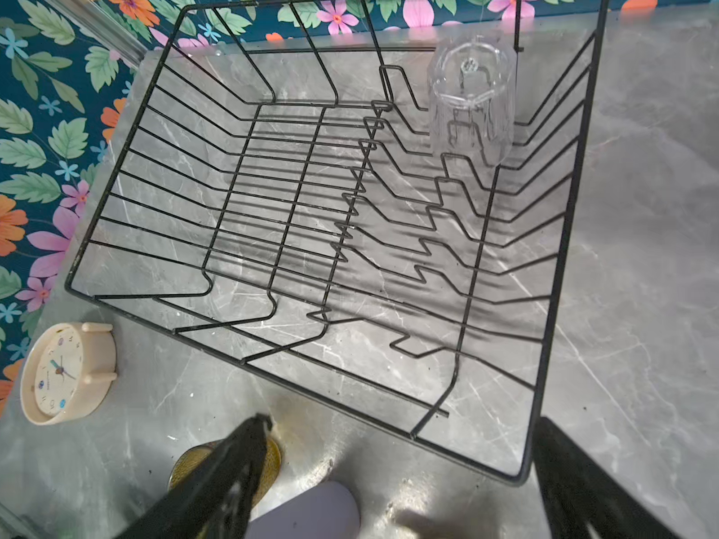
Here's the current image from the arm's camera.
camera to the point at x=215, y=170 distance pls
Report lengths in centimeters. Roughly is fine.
Looks like 48 cm.
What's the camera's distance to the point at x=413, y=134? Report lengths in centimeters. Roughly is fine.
It's roughly 35 cm from the lens.
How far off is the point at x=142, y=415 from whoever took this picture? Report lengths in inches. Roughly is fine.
Somewhere near 17 in.
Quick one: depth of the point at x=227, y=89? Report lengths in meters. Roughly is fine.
About 0.48 m from the camera.
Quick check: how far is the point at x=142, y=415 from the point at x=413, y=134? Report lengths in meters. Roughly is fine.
roughly 0.49 m
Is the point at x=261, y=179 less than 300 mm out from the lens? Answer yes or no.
no
